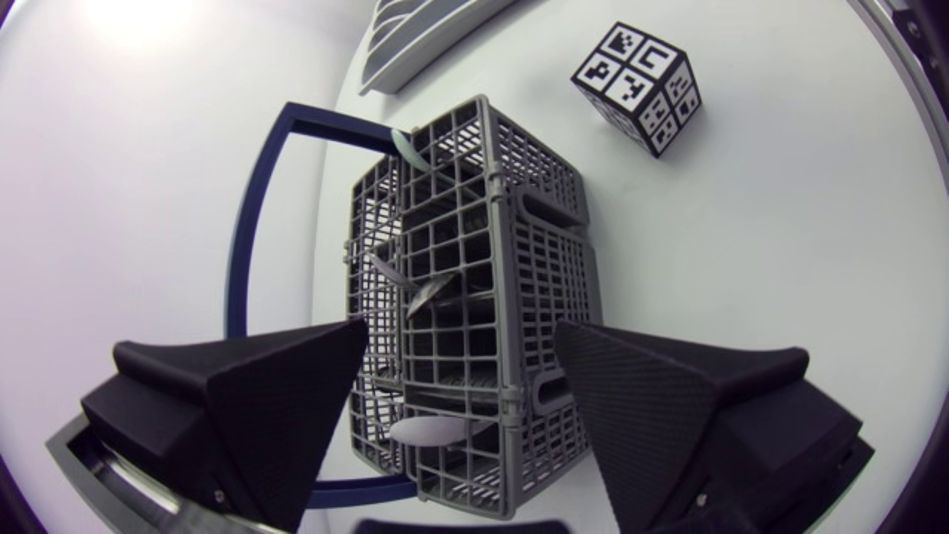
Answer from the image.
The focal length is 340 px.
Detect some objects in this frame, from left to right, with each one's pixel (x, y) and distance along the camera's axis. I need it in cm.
gray plastic cutlery basket: [463, 269], 16.3 cm
black and white marker cube: [644, 85], 16.3 cm

